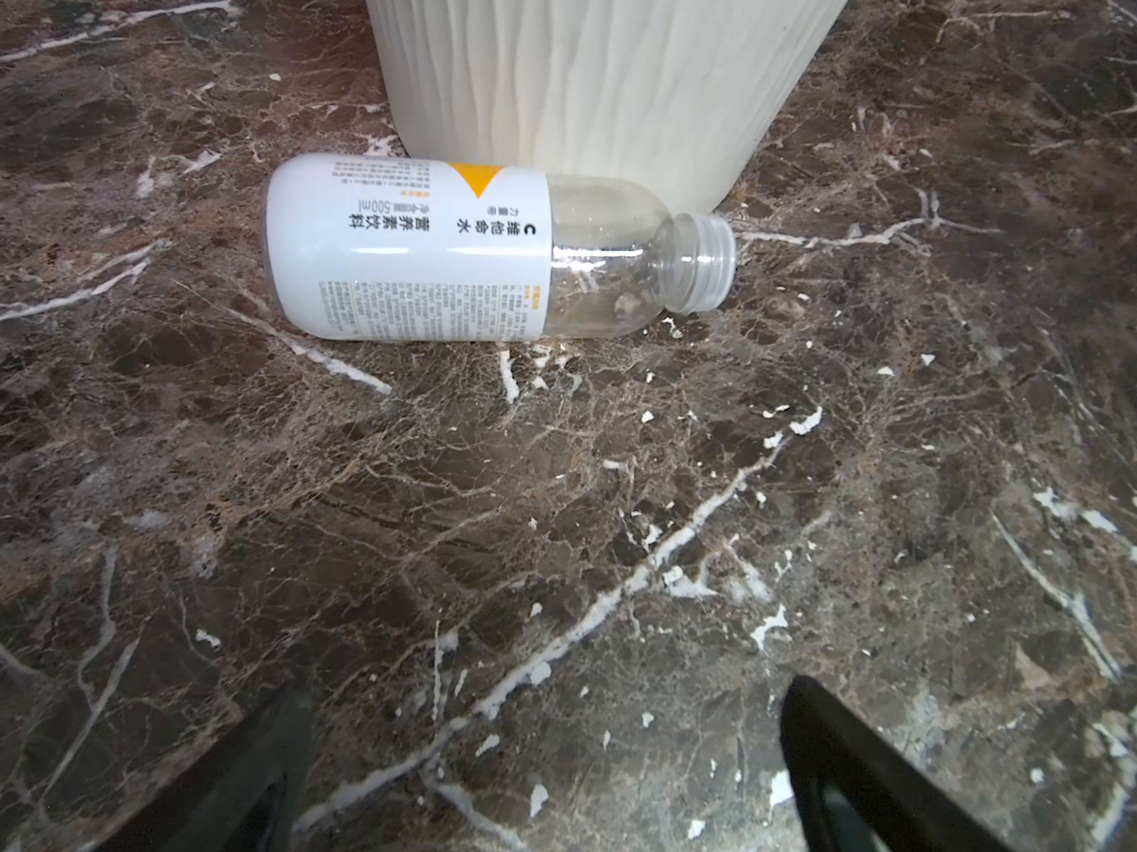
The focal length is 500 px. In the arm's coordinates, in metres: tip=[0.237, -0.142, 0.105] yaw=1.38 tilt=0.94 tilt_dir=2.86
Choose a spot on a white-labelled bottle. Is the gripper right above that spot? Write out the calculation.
White-labelled bottle: pixel (407, 247)
Going straight down, the gripper lands at: (507, 700)
Offset right in the image ≈ -0.042 m
Offset up in the image ≈ 0.135 m
Image right, in the arm's axes = (cos(yaw), sin(yaw)) = (cos(1.38), sin(1.38)) = (0.190, 0.982)
Image up, in the arm's axes = (-sin(yaw), cos(yaw)) = (-0.982, 0.190)
Move = offset right × image right + offset up × image up = -0.042 × (0.190, 0.982) + 0.135 × (-0.982, 0.190) = (-0.141, -0.016) m
New position = tip + move = (0.237, -0.142) + (-0.141, -0.016) = (0.096, -0.158) m
Distance to move = √((-0.141)² + (-0.016)²) = 0.142 m
Lined up (within 0.02 m)? 0.142 ≥ 0.02, so no
